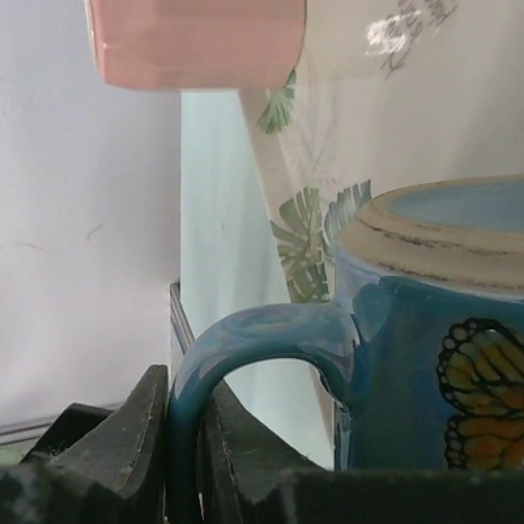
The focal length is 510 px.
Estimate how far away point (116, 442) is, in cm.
8.8
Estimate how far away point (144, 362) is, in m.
0.95
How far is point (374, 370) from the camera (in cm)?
9.7
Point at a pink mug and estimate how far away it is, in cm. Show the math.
Pixel: (152, 45)
Endpoints: (92, 45), (301, 45)
Size in pixels = 301 - 92 = 209 px
Actual size ≈ 11.4 cm
Depth = focal length * actual size / size in pixels = 510 * 11.4 / 209 = 27.8 cm
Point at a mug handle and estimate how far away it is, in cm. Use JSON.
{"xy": [315, 333], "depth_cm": 10.3}
